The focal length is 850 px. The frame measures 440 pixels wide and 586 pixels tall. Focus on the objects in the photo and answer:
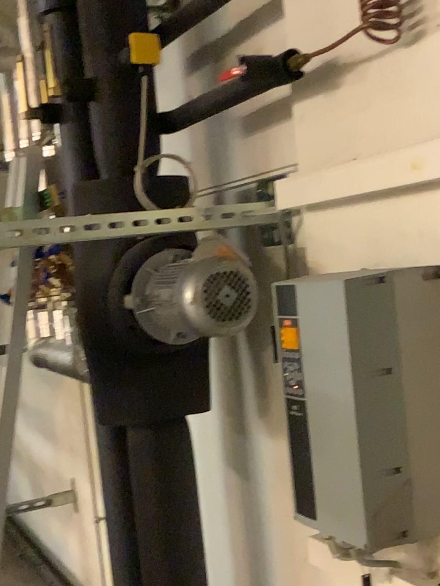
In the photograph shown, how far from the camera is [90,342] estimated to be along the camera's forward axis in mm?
1864

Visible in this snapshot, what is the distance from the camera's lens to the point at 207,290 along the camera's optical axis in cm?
157

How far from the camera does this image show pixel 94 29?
77.5 inches

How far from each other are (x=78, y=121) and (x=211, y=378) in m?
0.75

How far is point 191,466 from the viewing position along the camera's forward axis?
2.22 meters

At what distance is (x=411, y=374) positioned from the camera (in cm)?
127

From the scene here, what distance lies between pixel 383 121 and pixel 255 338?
0.75 m

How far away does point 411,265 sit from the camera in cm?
140

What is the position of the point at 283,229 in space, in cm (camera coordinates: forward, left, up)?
(190, -14, 14)

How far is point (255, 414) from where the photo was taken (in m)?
2.16

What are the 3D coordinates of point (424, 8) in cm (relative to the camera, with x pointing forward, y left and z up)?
(133, -31, 44)

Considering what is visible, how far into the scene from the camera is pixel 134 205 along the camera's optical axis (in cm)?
186

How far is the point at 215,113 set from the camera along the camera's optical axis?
1852mm

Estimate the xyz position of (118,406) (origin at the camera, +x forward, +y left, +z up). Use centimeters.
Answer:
(190, 22, -25)

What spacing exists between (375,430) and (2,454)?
2469 millimetres
